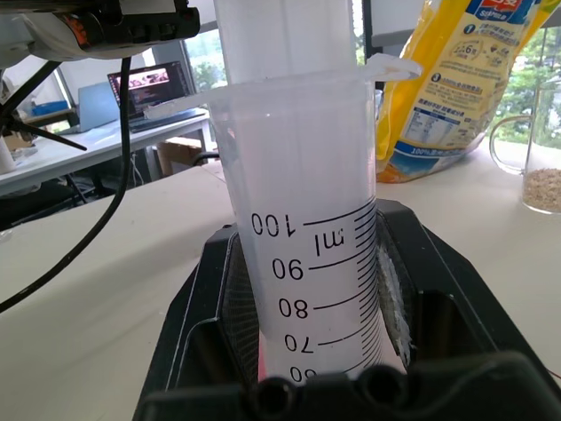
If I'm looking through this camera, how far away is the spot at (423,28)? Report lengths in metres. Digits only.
0.385
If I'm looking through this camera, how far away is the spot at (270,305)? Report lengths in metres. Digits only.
0.079
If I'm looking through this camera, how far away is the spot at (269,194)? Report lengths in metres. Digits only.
0.068
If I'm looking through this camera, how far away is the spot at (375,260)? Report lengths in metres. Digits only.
0.081
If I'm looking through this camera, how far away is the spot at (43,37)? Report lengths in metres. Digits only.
0.190
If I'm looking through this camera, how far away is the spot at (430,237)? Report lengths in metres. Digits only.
0.069
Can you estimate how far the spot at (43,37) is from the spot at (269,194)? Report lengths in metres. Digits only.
0.199
